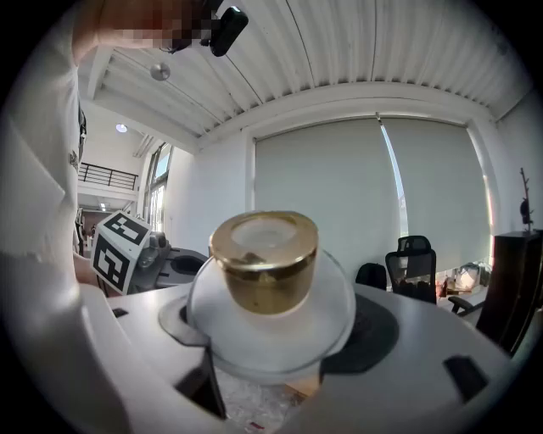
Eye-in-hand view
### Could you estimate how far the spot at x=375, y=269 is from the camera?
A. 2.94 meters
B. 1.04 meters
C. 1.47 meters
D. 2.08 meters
B

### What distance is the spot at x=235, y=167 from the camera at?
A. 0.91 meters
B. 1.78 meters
B

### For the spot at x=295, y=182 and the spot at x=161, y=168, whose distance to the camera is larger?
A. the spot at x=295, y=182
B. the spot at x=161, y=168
B

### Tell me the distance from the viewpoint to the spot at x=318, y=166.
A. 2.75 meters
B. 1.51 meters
B

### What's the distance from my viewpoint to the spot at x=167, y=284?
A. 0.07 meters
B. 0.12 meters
B

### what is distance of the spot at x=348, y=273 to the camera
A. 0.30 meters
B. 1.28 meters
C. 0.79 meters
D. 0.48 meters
B

